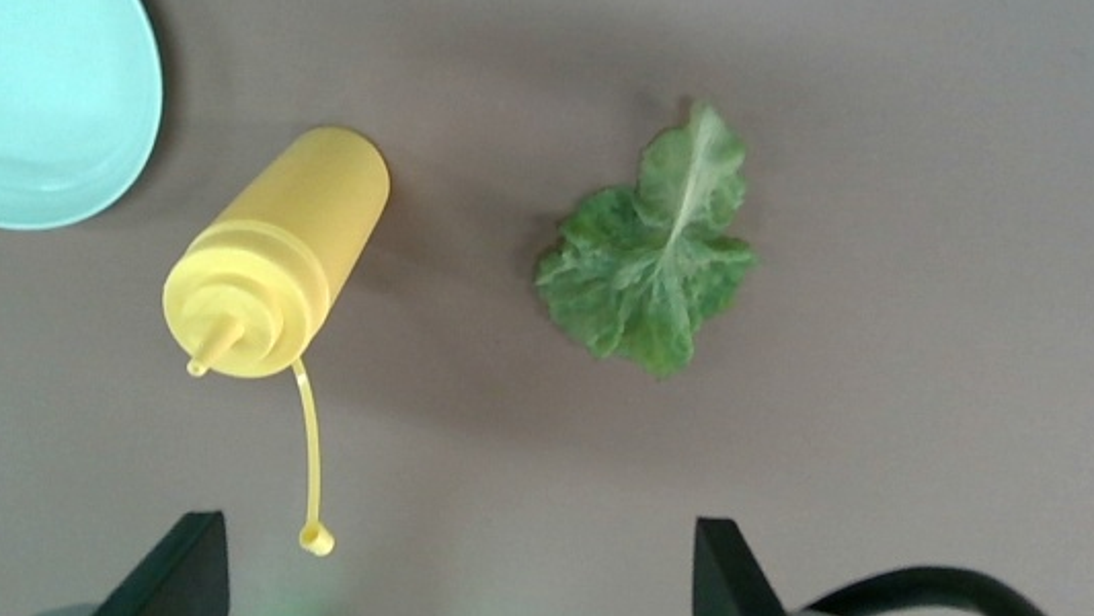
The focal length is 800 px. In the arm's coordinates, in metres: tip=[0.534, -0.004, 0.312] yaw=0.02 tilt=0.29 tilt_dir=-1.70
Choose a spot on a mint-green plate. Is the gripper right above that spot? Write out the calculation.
Mint-green plate: pixel (11, 87)
Where the gripper would land: (520, 132)
Offset right in the image ≈ -0.293 m
Offset up in the image ≈ 0.026 m
Image right, in the arm's axes = (cos(yaw), sin(yaw)) = (cos(0.02), sin(0.02)) = (1.000, 0.020)
Image up, in the arm's axes = (-sin(yaw), cos(yaw)) = (-0.020, 1.000)
Move = offset right × image right + offset up × image up = -0.293 × (1.000, 0.020) + 0.026 × (-0.020, 1.000) = (-0.294, 0.020) m
Goal = tip + move = (0.534, -0.004) + (-0.294, 0.020) = (0.240, 0.016) m
Length of the move = √((-0.294)² + 0.020²) = 0.295 m
Lined up (within 0.02 m)? 0.295 ≥ 0.02, so no
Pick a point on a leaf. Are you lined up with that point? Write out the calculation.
Leaf: pixel (645, 263)
Where the gripper would land: (520, 132)
Offset right in the image ≈ 0.073 m
Offset up in the image ≈ -0.074 m
Image right, in the arm's axes = (cos(yaw), sin(yaw)) = (cos(0.02), sin(0.02)) = (1.000, 0.020)
Image up, in the arm's axes = (-sin(yaw), cos(yaw)) = (-0.020, 1.000)
Move = offset right × image right + offset up × image up = 0.073 × (1.000, 0.020) + (-0.074) × (-0.020, 1.000) = (0.074, -0.073) m
Goal = tip + move = (0.534, -0.004) + (0.074, -0.073) = (0.608, -0.077) m
Length of the move = √(0.074² + (-0.073)²) = 0.104 m
Lined up (within 0.02 m)? 0.104 ≥ 0.02, so no
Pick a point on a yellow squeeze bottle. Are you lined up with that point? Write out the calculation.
Yellow squeeze bottle: pixel (253, 288)
Where the gripper would land: (520, 132)
Offset right in the image ≈ -0.098 m
Offset up in the image ≈ -0.017 m
Image right, in the arm's axes = (cos(yaw), sin(yaw)) = (cos(0.02), sin(0.02)) = (1.000, 0.020)
Image up, in the arm's axes = (-sin(yaw), cos(yaw)) = (-0.020, 1.000)
Move = offset right × image right + offset up × image up = -0.098 × (1.000, 0.020) + (-0.017) × (-0.020, 1.000) = (-0.098, -0.019) m
Goal = tip + move = (0.534, -0.004) + (-0.098, -0.019) = (0.436, -0.023) m
Length of the move = √((-0.098)² + (-0.019)²) = 0.100 m
Lined up (within 0.02 m)? 0.100 ≥ 0.02, so no
